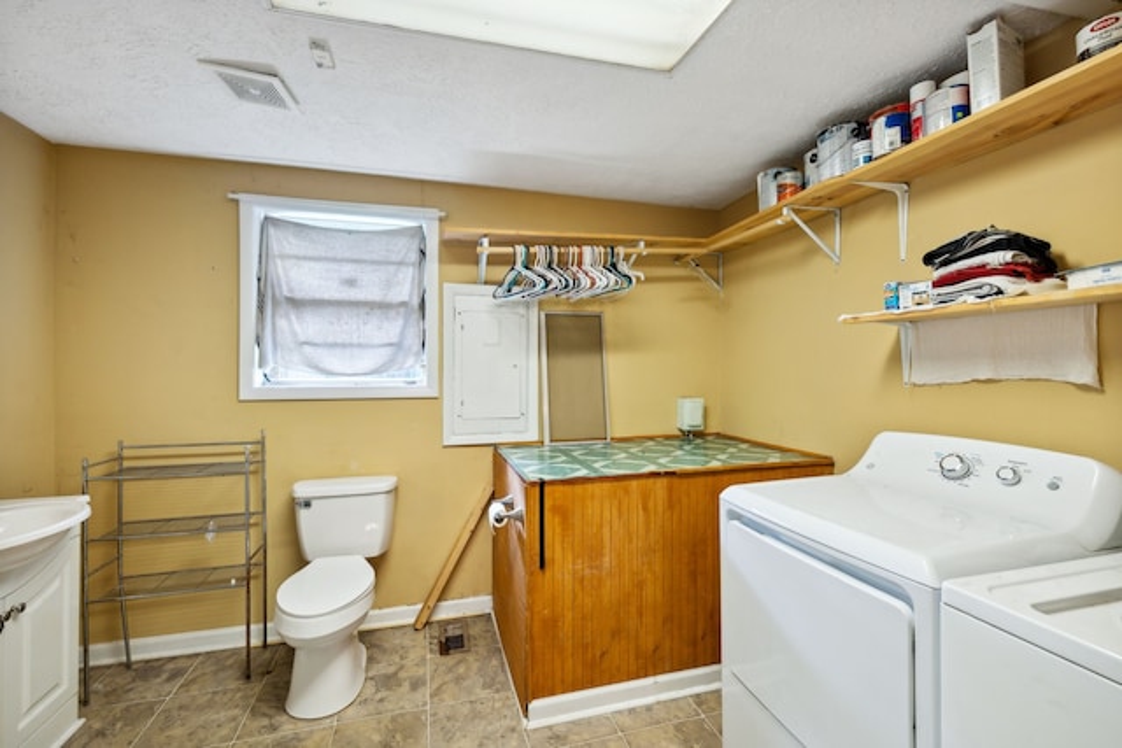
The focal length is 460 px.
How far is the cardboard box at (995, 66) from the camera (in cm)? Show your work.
Edge pixels: (992, 19), (998, 102)
Real span ≈ 23.3 cm
Span in the image = √((998 − 992)² + (102 − 19)²) = 83 px
Distance from the camera = focal length × real span ÷ span in the image = 460 × 23.3 ÷ 83 = 129.1 cm
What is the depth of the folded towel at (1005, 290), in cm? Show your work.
Edge pixels: (928, 299), (1064, 282)
Real span ≈ 35.1 cm
Span in the image = √((1064 − 928)² + (299 − 282)²) = 137 px
Distance from the camera = focal length × real span ÷ span in the image = 460 × 35.1 ÷ 137 = 117.9 cm
